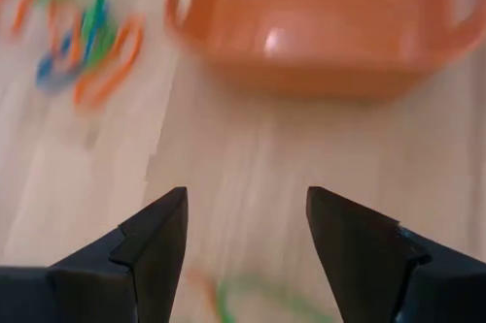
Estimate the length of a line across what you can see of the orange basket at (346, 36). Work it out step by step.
True span ≈ 13.8 cm
Edge pixels: (177, 36), (484, 36)
Span in the image = 484 - 177 = 307 px
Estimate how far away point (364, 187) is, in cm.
18.2
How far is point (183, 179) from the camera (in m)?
0.204
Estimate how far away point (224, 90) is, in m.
0.214
